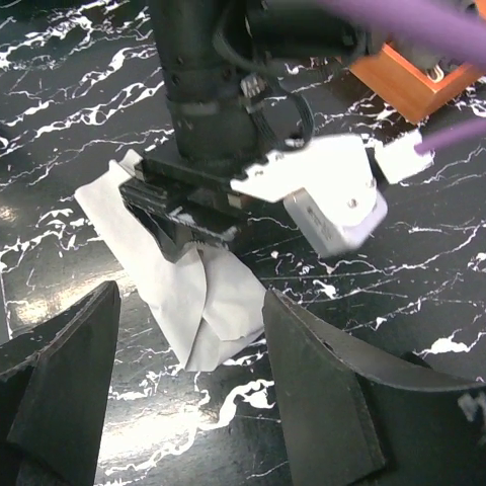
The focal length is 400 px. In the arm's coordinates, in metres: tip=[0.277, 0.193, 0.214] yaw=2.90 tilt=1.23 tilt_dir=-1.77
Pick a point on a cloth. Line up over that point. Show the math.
Cloth: pixel (204, 298)
Spot straight below the gripper: (215, 352)
Error right in the image ≈ -0.010 m
Error up in the image ≈ 0.047 m
Image right, in the arm's axes = (cos(yaw), sin(yaw)) = (cos(2.90), sin(2.90)) = (-0.971, 0.239)
Image up, in the arm's axes = (-sin(yaw), cos(yaw)) = (-0.239, -0.971)
Move = error right * image right + error up * image up = -0.010 * (-0.971, 0.239) + 0.047 * (-0.239, -0.971) = (-0.002, -0.048) m
New position = tip + move = (0.277, 0.193) + (-0.002, -0.048) = (0.275, 0.145) m
Length of the move = sqrt((-0.002)^2 + (-0.048)^2) = 0.048 m
Lined up before the move (within 0.02 m)? 0.048 >= 0.02, so no
